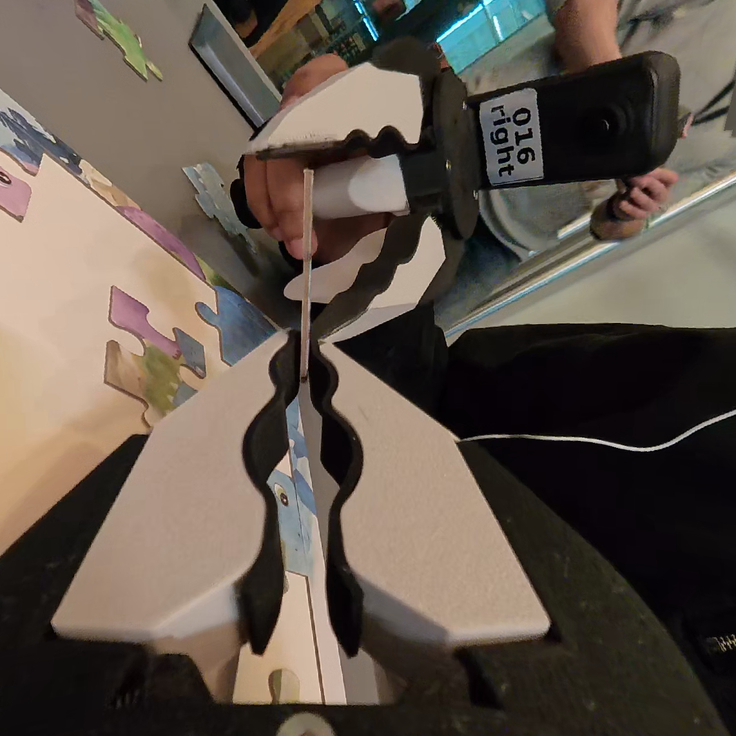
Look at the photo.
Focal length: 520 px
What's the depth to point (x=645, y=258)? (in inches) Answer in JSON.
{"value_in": 120.7}
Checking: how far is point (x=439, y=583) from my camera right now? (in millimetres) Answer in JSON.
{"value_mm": 70}
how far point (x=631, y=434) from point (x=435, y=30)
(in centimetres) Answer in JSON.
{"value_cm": 475.3}
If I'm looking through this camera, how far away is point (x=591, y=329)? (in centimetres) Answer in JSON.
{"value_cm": 42.9}
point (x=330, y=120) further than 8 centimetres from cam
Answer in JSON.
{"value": true}
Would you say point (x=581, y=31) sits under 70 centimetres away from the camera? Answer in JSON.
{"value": false}
